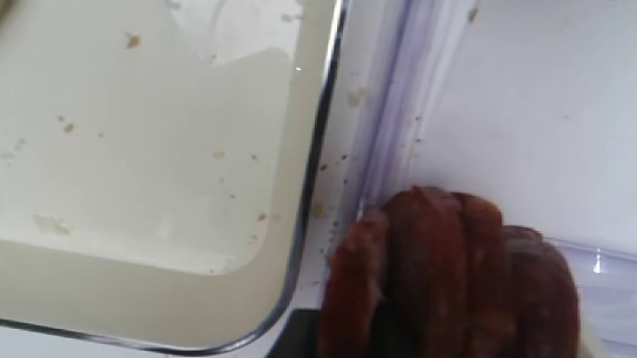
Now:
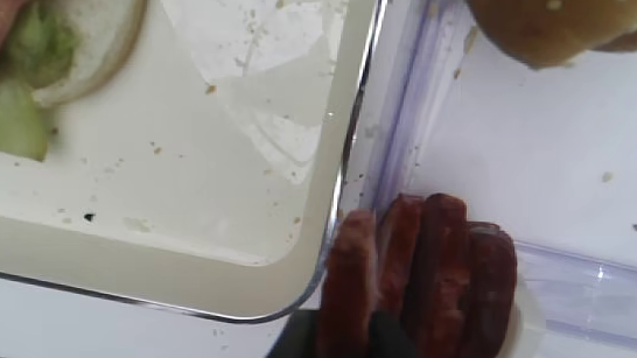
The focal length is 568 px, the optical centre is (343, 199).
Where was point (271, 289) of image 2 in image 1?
[229, 307]
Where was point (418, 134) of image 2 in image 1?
[419, 100]
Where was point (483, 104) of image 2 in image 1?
[508, 57]
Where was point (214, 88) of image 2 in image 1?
[137, 39]
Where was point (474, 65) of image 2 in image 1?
[498, 1]
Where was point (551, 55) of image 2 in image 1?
out of view
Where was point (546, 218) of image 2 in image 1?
[589, 209]
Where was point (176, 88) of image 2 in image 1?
[86, 40]
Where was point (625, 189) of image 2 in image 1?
out of view
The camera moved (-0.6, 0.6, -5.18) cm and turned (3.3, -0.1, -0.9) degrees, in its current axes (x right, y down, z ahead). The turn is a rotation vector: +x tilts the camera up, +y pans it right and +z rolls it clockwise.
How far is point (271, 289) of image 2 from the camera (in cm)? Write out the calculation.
In image 1: (229, 307)
Lens distortion: small
Without the rotation = (229, 307) rotated by (-3.3, 0.1, 0.9) degrees = (227, 339)
Disparity in y = 339 - 289 = 50 px
Pixels from centre = 339 - 199 = 140 px
Depth = (focal length × move down - pixels from centre × move ahead) / disparity = (568 × 0.6 - 140 × (-5.18)) / 50 = (340.8 - (-725.2)) / 50 = 1066 / 50 = 21.3 cm
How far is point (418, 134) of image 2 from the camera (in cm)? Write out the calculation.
In image 1: (419, 100)
Lens distortion: small
Without the rotation = (419, 100) rotated by (-3.3, 0.1, 0.9) degrees = (421, 135)
Disparity in x = 421 - 418 = 3 px, too small to triangulate
Estimated depth ≈ 20.4 cm
